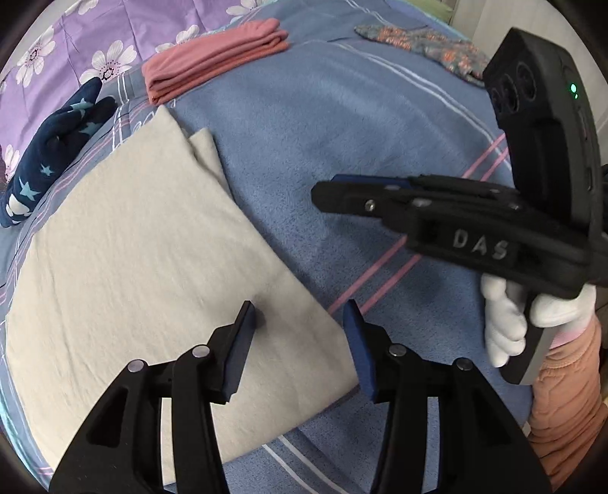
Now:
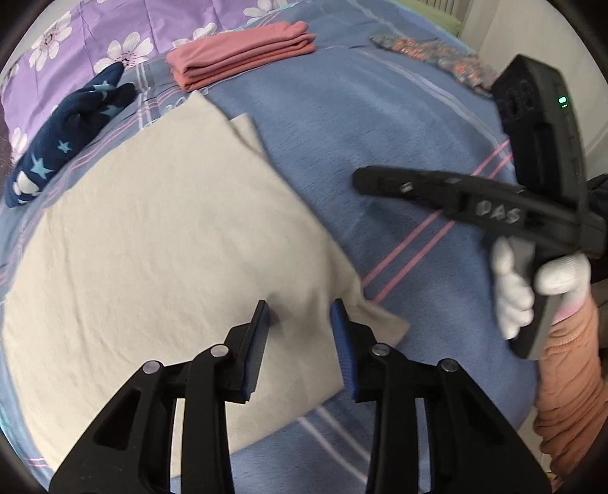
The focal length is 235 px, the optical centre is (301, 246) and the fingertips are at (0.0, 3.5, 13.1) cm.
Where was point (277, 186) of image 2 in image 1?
[230, 212]
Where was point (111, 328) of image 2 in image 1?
[92, 354]
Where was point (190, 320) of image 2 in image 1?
[154, 351]
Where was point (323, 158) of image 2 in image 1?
[284, 172]
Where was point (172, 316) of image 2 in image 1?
[140, 345]
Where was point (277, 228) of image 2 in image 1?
[230, 259]
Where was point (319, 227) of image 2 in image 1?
[272, 257]
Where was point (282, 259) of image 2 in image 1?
[235, 292]
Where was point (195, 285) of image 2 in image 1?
[157, 316]
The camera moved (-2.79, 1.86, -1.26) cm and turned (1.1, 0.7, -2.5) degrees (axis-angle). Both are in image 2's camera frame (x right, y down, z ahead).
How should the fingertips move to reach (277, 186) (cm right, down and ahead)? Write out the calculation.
In image 1: (230, 212)
Lens distortion: small
Corrected for the turn = (230, 212) rotated by (-1.1, -0.7, 2.5) degrees = (229, 213)
Shift in x = 229 - 277 = -48 px
Pixels from centre = 229 - 301 = -72 px
Depth = (focal length * move right - pixels from centre * move ahead) / shift = (235 * (-2.79) - (-72) * (-1.26)) / (-48) = (-655.65 - 90.72) / (-48) = -746.37 / (-48) = 15.5 cm
Right of the camera = (x - centre x) * depth / focal length = (277 - 301) * 15.5 / 235 = -1.6 cm
Down from the camera = (y - centre y) * depth / focal length = (186 - 246) * 15.5 / 235 = -4.0 cm
From the fingertips = (right, down, depth) - fingertips = (-1.6, -4.0, 15.5) - (0.0, 3.5, 13.1) = (-1.6, -7.5, 2.4) cm
Between the fingers? no
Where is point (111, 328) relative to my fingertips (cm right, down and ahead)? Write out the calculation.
In image 1: (92, 354)
Lens distortion: too large to triangulate
Depth ≈ 12.0 cm
Right of the camera ≈ -13.8 cm
Down from the camera ≈ 5.9 cm
From the fingertips = (right, down, depth) - fingertips = (-13.8, 5.9, 12.0) - (0.0, 3.5, 13.1) = (-13.8, 2.4, -1.1) cm
Between the fingers? no
